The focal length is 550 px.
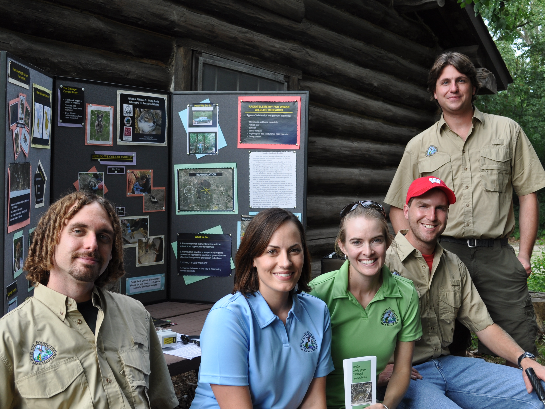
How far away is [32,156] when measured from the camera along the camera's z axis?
2796 mm

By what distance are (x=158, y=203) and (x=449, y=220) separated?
74.7 inches

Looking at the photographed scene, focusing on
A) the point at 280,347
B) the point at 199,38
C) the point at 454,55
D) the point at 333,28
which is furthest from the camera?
the point at 333,28

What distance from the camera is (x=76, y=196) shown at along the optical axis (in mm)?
1940

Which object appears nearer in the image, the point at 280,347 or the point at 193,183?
the point at 280,347

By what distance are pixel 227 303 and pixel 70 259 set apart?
22.9 inches

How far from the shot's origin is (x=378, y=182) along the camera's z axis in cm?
724

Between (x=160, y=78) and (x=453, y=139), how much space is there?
2333 millimetres

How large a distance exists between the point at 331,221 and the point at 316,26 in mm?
2189

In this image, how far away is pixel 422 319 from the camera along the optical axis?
285 centimetres

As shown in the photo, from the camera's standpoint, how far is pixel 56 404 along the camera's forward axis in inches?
66.2

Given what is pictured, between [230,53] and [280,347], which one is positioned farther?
[230,53]

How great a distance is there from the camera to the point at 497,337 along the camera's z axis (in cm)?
276

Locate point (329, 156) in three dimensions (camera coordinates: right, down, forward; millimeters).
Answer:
(656, -553, 6304)

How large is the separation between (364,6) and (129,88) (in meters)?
4.08

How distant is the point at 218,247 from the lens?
366 cm

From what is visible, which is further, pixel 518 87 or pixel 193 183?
pixel 518 87

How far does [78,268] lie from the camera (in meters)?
1.84

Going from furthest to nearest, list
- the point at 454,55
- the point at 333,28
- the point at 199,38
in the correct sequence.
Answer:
the point at 333,28, the point at 199,38, the point at 454,55

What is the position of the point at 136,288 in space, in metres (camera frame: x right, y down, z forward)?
(-0.88, 0.55, 3.55)

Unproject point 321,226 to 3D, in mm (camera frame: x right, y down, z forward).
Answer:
(560, 255, 6243)

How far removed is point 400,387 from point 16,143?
6.80ft

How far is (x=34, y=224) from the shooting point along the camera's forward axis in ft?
9.15
